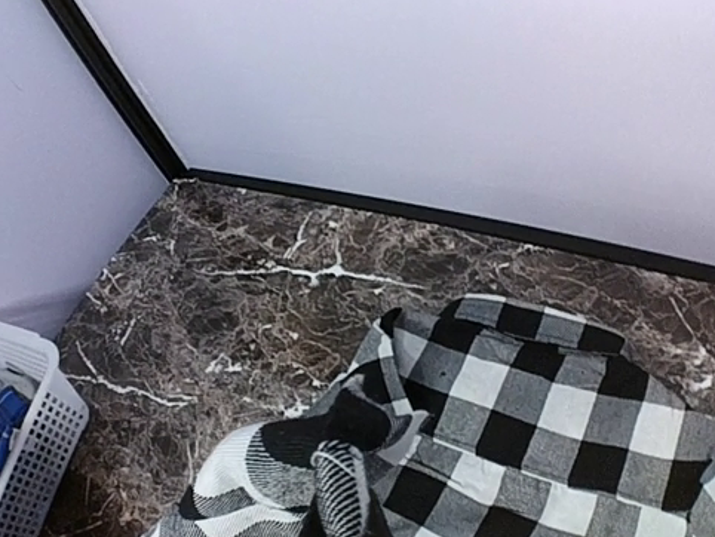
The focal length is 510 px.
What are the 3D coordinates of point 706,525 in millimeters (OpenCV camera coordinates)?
(239, 178, 261)

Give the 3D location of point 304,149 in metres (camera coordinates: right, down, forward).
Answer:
(-0.064, -0.146, 0.607)

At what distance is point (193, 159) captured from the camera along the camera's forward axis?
76.5 cm

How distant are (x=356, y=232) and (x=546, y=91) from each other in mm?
266

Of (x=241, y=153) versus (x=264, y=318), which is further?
(x=241, y=153)

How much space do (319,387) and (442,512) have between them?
0.544 ft

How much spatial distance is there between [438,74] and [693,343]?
328 millimetres

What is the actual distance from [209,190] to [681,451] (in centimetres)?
65.1

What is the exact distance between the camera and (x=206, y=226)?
65.7 centimetres

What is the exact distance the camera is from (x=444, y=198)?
1.830 ft

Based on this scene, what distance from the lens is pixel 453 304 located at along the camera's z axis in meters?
0.467

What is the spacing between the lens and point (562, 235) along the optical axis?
49.6 cm

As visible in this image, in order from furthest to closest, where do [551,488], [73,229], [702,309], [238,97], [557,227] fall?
1. [73,229]
2. [238,97]
3. [557,227]
4. [702,309]
5. [551,488]

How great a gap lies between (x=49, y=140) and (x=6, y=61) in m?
0.130

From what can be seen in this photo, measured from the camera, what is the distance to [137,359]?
21.71 inches

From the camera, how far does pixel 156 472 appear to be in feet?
1.490

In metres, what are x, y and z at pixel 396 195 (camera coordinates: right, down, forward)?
(0.046, -0.086, 0.594)

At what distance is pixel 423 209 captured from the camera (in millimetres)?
568

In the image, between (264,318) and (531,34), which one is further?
(264,318)

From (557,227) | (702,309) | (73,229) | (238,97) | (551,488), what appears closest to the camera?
(551,488)

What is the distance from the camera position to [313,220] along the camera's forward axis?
60.1 centimetres

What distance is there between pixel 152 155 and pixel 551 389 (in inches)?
26.43

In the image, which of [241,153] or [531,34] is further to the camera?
[241,153]
